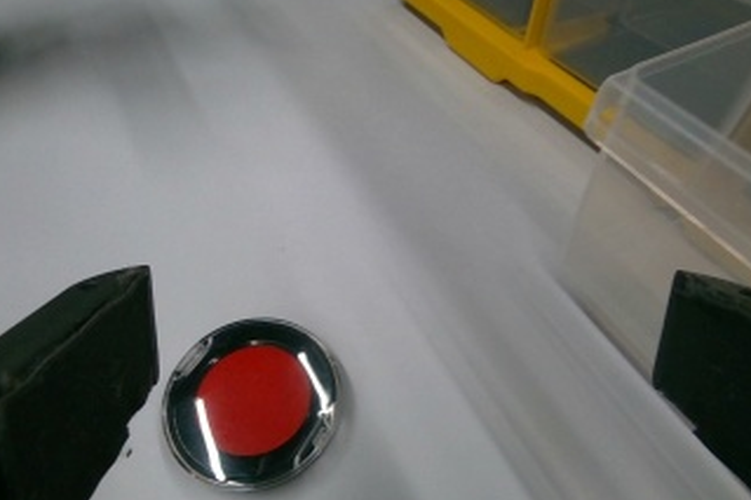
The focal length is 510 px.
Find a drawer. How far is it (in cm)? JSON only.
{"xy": [726, 163], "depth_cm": 11.4}
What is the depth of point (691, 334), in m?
0.074
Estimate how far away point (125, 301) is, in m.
0.080
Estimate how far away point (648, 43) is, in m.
0.225
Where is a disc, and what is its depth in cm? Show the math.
Position in the image: (252, 400)
Opposite edges: (165, 404), (334, 404)
Size in the image = 334 - 165 = 169 px
Real size ≈ 5.9 cm
Distance from the camera = focal length · real size / size in the image = 510 · 5.9 / 169 = 17.8 cm
